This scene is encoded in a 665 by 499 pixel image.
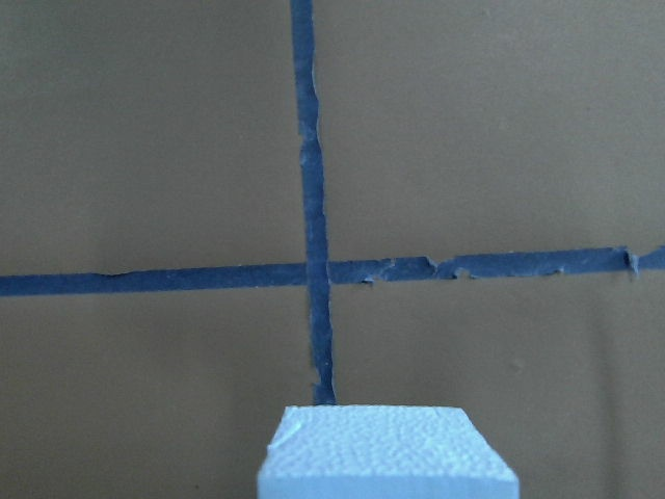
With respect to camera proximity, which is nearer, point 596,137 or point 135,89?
point 596,137

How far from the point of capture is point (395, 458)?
8.2cm

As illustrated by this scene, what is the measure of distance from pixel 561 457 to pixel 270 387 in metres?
0.122

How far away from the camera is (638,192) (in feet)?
0.631

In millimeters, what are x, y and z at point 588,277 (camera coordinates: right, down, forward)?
(103, 12, 193)

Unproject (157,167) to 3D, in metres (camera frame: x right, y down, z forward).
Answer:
(-0.082, -0.037, 0.222)

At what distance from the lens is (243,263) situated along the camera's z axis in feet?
0.702

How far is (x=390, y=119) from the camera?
0.682 ft

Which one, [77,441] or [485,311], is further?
[77,441]

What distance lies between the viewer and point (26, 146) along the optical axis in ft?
0.763

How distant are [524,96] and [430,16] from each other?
0.053m

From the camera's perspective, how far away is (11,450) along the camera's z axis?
226 mm

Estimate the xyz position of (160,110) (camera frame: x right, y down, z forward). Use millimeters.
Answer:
(-81, -64, 223)

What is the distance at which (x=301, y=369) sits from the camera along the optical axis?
8.19 inches

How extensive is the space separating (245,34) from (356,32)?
5.1cm

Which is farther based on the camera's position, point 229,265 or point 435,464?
point 229,265

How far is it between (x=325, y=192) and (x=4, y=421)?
187 millimetres

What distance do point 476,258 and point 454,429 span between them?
116mm

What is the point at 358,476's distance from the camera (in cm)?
7.7

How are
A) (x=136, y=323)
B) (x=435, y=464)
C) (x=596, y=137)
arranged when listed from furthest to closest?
(x=136, y=323) > (x=596, y=137) > (x=435, y=464)

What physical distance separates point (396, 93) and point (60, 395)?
0.206m

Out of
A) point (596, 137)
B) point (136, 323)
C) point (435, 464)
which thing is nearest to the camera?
point (435, 464)

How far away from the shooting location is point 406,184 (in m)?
0.205
